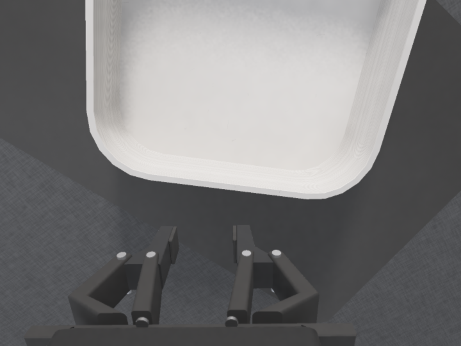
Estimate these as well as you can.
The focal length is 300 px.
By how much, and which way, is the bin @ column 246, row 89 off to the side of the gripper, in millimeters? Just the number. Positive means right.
+30

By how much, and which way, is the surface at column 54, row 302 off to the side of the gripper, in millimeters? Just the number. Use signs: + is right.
-218

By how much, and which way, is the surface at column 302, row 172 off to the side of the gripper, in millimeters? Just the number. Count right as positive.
+93

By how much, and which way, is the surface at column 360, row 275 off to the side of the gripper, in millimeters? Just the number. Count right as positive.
+183

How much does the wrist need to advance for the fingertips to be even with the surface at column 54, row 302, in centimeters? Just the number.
14.4

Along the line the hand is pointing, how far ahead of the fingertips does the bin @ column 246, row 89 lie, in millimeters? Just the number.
164

